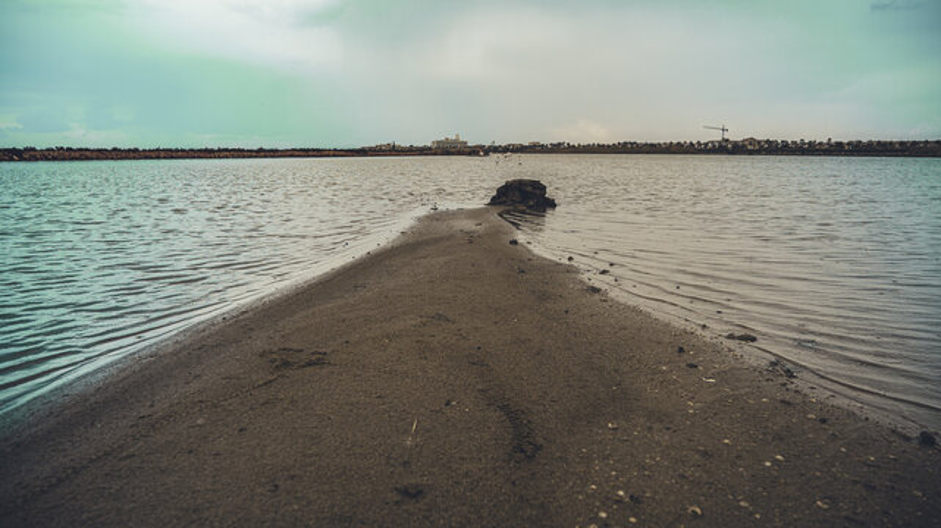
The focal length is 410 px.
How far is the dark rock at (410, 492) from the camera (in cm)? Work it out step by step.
Edges: (395, 489), (425, 489)
Actual span ≈ 20.5 cm
Span in the image = 425 - 395 = 30 px
Distance from the camera = focal length * actual span / span in the image = 410 * 20.5 / 30 = 280.2 cm
